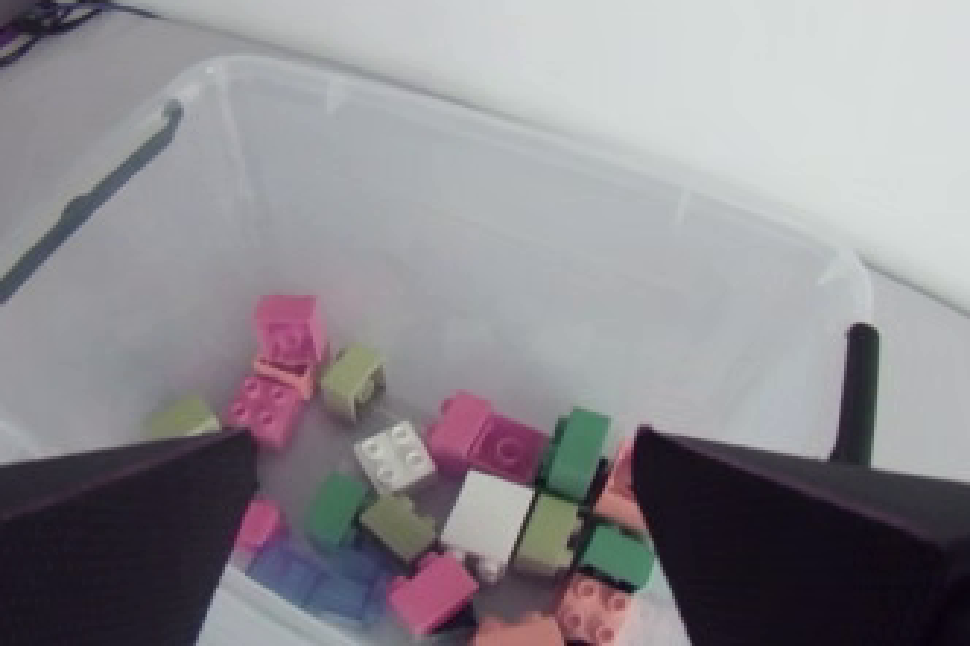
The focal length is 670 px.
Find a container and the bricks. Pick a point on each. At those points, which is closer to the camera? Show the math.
Container: pixel (419, 112), depth: about 24.7 cm
Bricks: pixel (454, 524), depth: about 28.1 cm
Compare the depths: 24.7 < 28.1
Closer: container
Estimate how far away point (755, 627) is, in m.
0.067
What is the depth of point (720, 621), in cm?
7.5
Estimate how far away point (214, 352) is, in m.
0.328
